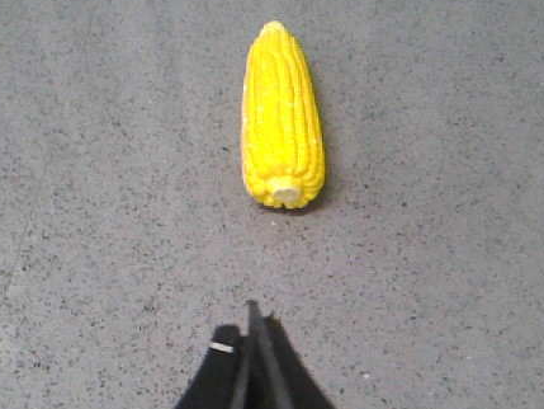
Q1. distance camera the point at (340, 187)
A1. 40.4 centimeters

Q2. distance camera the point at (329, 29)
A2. 52.2 centimeters

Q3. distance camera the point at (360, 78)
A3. 47.8 centimeters

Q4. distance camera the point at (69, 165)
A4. 41.9 centimeters

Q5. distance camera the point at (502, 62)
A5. 48.6 centimeters

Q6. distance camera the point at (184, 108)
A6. 45.9 centimeters

